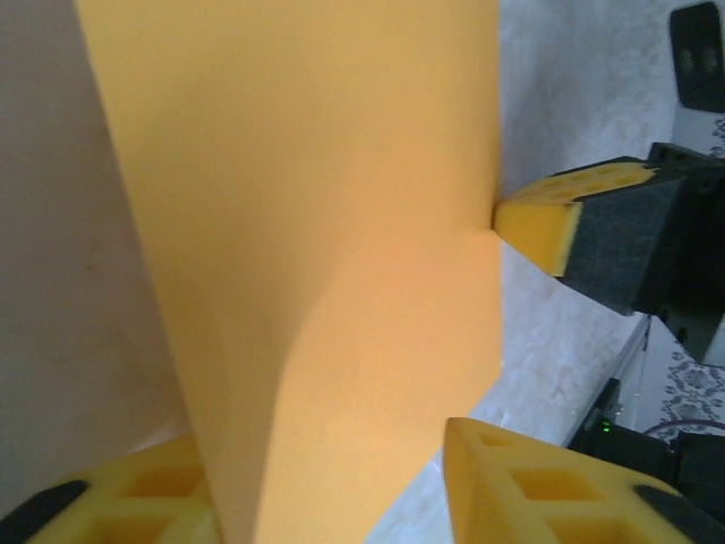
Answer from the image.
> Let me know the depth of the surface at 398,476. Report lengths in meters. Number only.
0.185
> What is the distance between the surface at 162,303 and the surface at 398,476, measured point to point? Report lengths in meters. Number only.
0.133
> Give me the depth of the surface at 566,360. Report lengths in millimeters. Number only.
354
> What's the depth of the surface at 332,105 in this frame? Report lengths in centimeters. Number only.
12.2
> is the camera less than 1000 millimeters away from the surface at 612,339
Yes
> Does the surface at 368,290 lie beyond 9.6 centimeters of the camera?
Yes
